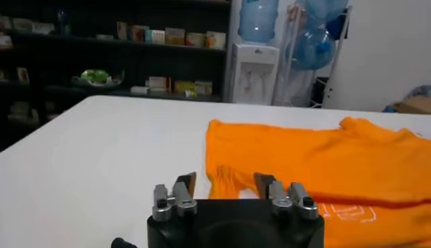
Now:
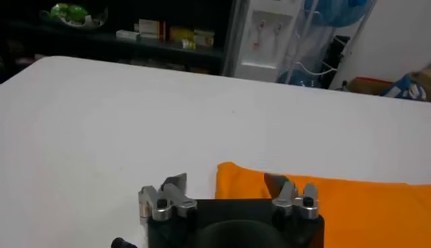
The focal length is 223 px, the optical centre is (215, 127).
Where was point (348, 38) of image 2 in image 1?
[327, 78]
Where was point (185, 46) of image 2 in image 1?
[188, 95]
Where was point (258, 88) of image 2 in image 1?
[231, 107]
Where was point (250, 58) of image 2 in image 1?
[243, 100]
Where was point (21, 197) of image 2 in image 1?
[89, 152]
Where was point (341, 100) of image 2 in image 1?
[292, 112]
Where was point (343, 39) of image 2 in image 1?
[323, 79]
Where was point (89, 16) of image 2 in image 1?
[109, 77]
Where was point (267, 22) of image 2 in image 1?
[253, 70]
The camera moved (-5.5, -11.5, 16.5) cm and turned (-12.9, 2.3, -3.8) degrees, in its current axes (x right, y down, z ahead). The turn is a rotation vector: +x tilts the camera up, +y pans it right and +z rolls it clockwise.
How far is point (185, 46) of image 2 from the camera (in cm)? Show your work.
In image 1: (188, 95)
Lens distortion: small
With the camera's turn undone = (188, 95) rotated by (12.9, -2.3, 3.8) degrees = (181, 39)
Shift in y = 39 - 46 = -7 px, too small to triangulate
Depth by eye: about 144.0 cm
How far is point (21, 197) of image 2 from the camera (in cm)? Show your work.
In image 1: (89, 152)
Lens distortion: small
With the camera's turn undone = (89, 152) rotated by (12.9, -2.3, 3.8) degrees = (77, 93)
Shift in y = 93 - 197 = -104 px
Pixels from centre = 93 - 127 = -34 px
Depth = (focal length * move down - pixels from centre * move ahead) / shift = (223 * (-11.5) - (-34) * 16.5) / (-104) = (-2564.5 - (-561)) / (-104) = -2003.5 / (-104) = 19.3 cm
